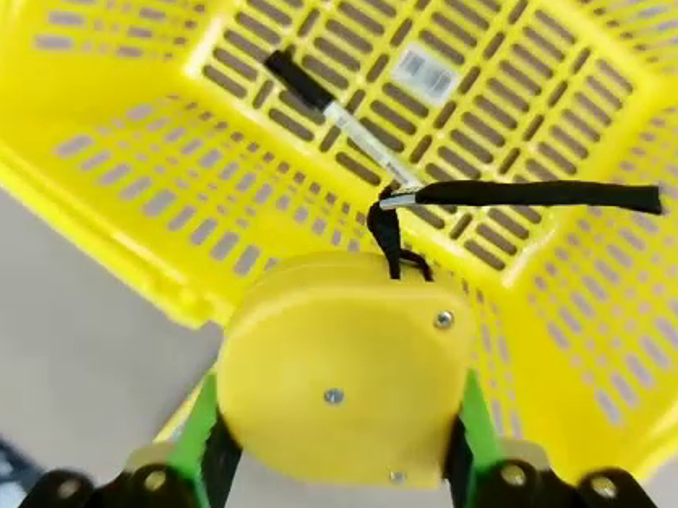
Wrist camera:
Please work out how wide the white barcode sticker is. Approximately 4.0 centimeters.
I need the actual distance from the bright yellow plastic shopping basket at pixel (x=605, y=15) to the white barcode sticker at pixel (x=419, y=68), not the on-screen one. Approximately 12.6 centimeters.
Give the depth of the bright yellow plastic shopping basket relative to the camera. Approximately 32.3 centimeters.
